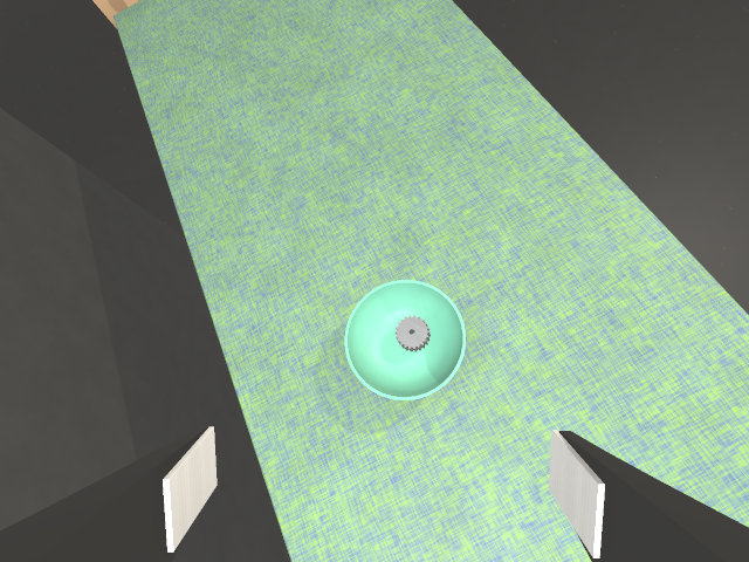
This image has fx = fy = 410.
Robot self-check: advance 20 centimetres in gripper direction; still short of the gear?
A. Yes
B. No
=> A
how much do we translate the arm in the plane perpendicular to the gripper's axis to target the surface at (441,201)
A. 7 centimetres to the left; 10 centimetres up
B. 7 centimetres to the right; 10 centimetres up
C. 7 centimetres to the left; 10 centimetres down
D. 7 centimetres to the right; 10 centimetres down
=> B
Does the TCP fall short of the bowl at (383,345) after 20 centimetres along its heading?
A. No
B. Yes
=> B
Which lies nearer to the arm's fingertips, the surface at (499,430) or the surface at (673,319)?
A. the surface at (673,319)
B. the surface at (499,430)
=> B
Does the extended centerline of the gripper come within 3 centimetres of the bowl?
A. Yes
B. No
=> B
